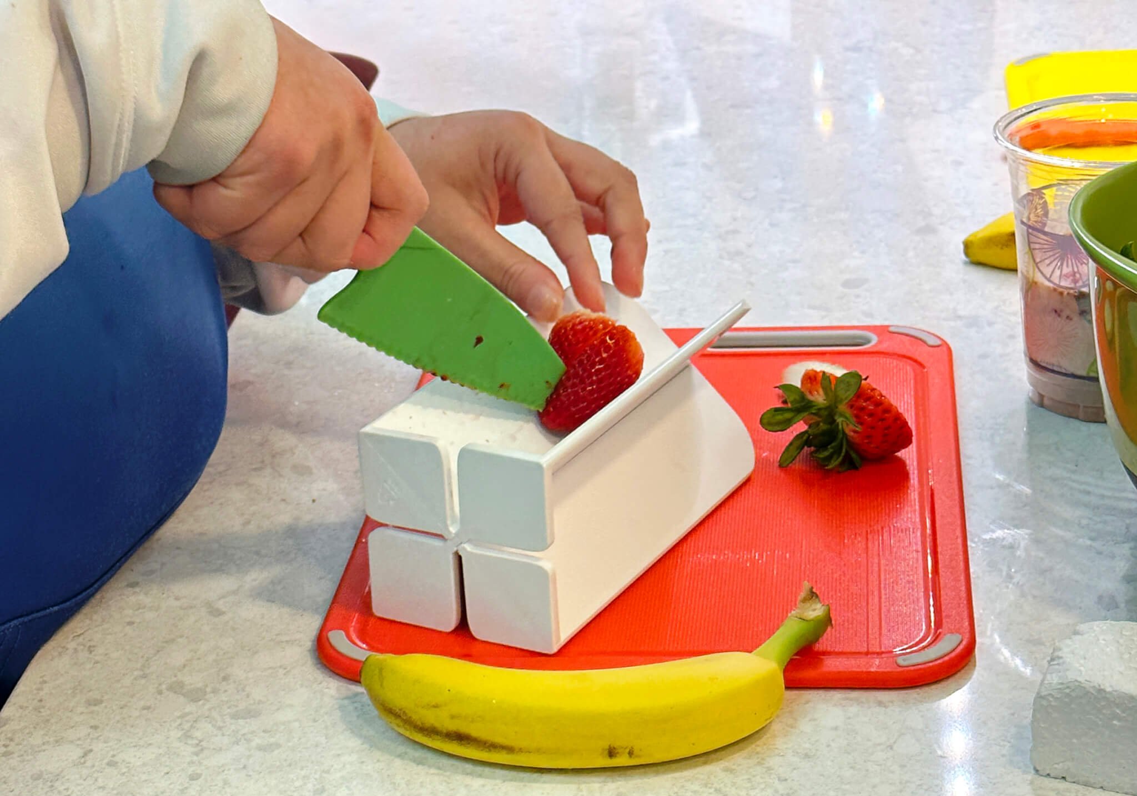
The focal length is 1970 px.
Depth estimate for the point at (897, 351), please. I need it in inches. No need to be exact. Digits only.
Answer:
37
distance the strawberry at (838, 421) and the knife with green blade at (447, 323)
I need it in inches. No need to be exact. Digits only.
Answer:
8
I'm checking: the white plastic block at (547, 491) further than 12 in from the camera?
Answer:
Yep.
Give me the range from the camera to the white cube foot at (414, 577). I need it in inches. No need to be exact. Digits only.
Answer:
31
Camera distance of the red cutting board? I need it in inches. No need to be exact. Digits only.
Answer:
32
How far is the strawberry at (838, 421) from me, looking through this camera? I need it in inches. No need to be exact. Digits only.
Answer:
34
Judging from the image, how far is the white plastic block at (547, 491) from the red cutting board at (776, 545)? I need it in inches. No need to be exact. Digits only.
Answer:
5
